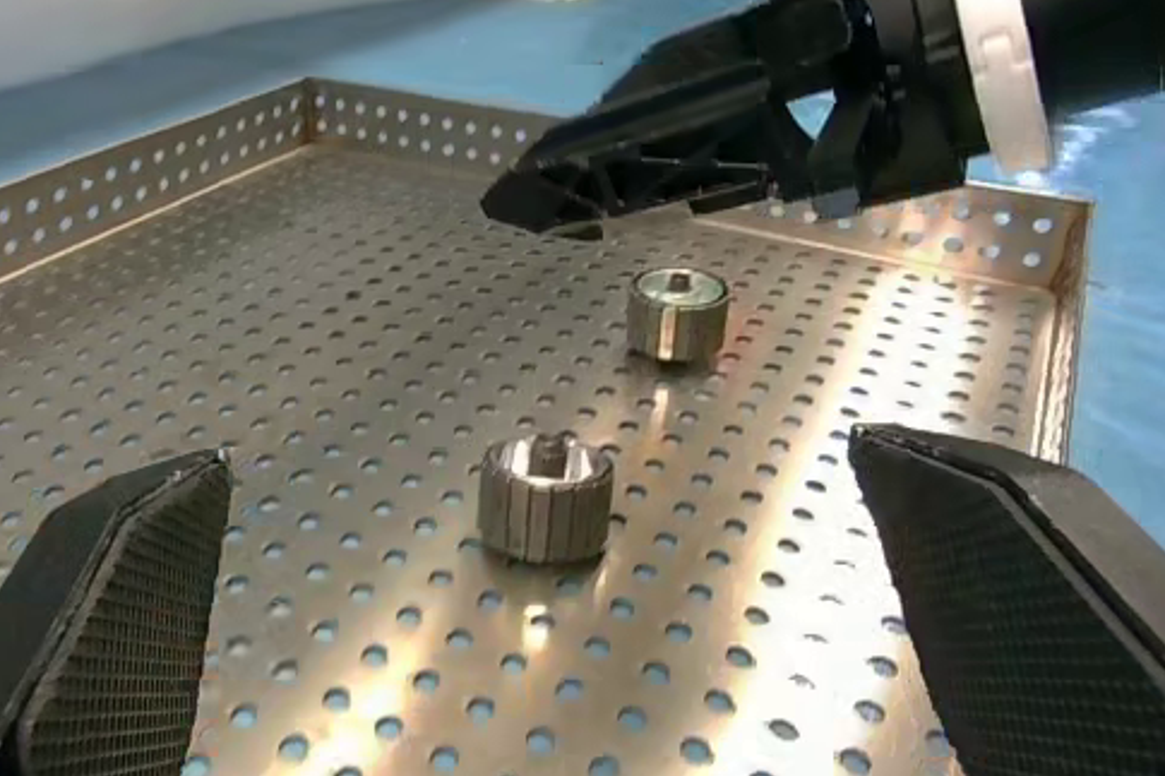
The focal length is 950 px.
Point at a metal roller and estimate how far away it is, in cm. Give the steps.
Location: (548, 488)
Opposite edges: (481, 498), (611, 498)
Apparent size = 611 - 481 = 130 px
Real size ≈ 3.3 cm
Depth = focal length · real size / apparent size = 950 · 3.3 / 130 = 24.1 cm
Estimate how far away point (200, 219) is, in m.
0.437
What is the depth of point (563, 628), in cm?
23.0
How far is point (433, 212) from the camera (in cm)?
44.7
